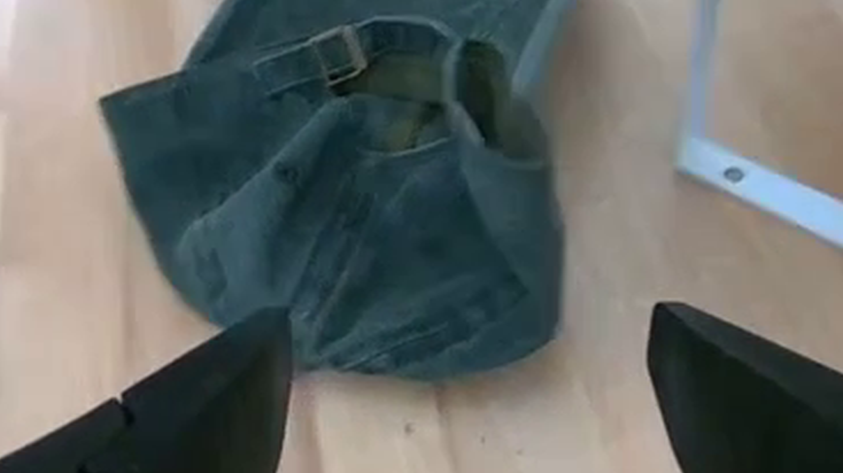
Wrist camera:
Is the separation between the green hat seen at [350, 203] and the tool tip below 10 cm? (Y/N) N
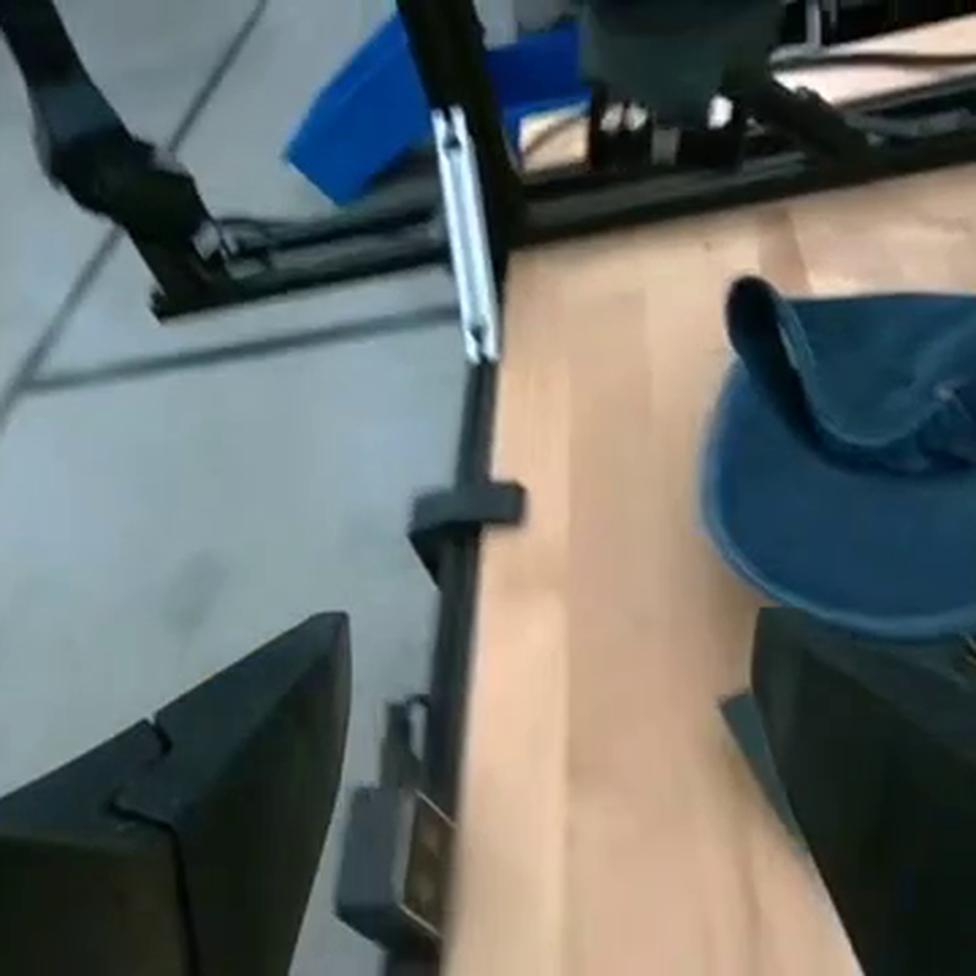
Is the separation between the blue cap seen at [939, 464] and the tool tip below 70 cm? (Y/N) Y
